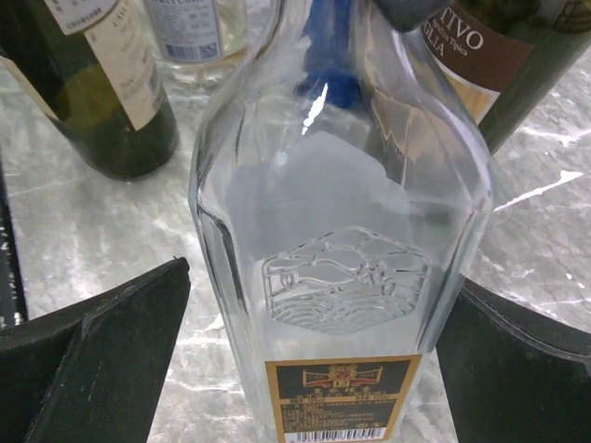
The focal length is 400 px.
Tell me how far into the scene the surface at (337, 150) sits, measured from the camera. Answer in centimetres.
roughly 7.1cm
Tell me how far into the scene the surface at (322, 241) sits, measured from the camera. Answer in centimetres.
roughly 8.2cm
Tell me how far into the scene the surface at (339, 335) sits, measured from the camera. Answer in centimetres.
roughly 10.5cm
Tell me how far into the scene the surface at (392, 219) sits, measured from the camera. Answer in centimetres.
roughly 7.8cm
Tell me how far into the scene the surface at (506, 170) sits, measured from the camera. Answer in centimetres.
roughly 32.8cm
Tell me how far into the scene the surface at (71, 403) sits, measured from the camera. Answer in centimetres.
roughly 8.6cm
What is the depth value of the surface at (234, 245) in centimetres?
roughly 8.4cm
